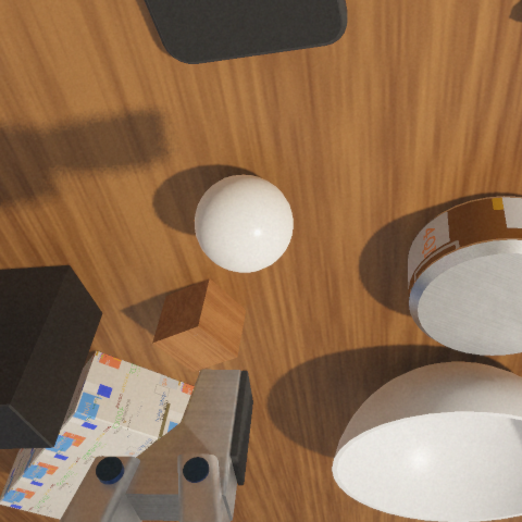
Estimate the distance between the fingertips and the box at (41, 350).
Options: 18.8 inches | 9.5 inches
9.5 inches
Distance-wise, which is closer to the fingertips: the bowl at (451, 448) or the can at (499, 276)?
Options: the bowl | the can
the can
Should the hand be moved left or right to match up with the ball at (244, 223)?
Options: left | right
left
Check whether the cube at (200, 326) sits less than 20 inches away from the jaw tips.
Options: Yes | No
Yes
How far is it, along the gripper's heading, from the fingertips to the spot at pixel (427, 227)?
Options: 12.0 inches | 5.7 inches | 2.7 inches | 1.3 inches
5.7 inches
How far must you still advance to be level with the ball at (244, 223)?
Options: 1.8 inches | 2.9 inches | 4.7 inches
4.7 inches
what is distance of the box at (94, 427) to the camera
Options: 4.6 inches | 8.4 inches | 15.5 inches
15.5 inches
